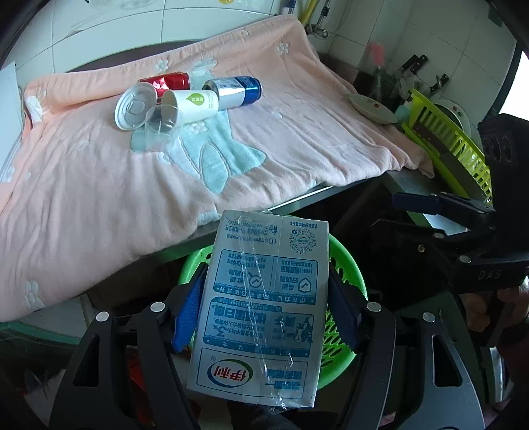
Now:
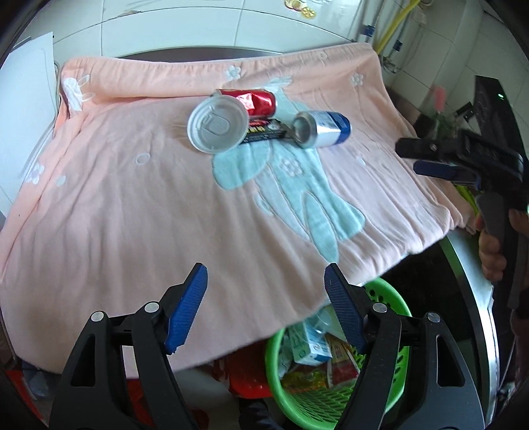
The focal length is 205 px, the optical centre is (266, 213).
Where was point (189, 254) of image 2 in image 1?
[102, 201]
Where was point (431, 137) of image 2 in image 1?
[376, 93]
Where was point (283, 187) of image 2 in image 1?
[185, 142]
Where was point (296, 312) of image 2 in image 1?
[170, 232]
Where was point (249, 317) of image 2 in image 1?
[131, 237]
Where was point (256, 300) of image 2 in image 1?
[139, 225]
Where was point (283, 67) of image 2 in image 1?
[205, 51]
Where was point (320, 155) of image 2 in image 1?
[230, 114]
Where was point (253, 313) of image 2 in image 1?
[135, 234]
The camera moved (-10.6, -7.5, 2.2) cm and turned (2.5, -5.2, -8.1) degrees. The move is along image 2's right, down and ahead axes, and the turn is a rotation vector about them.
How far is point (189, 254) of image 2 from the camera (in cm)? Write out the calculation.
Match in image 1: (102, 201)
Lens distortion: too large to triangulate
Depth ~ 18.8 cm
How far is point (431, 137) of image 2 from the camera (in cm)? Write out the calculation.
Match in image 1: (376, 93)
Lens distortion: too large to triangulate
Depth ~ 56.3 cm
